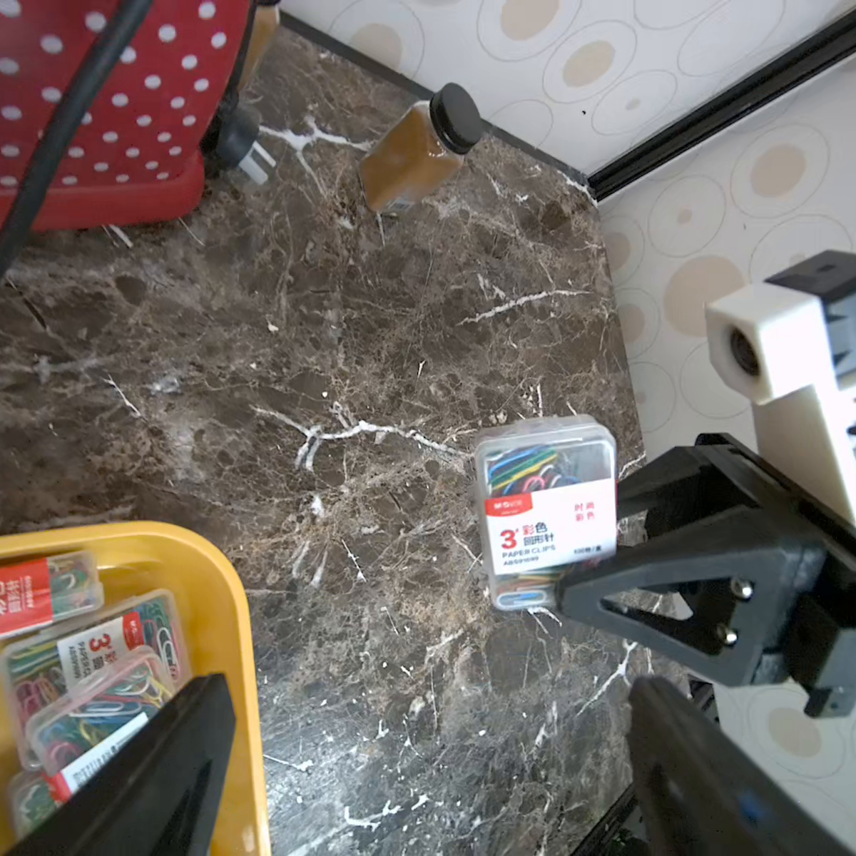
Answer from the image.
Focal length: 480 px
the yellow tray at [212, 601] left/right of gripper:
Left
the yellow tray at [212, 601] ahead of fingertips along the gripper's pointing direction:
0.117 m
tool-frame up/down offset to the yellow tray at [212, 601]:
Down: 0.095 m
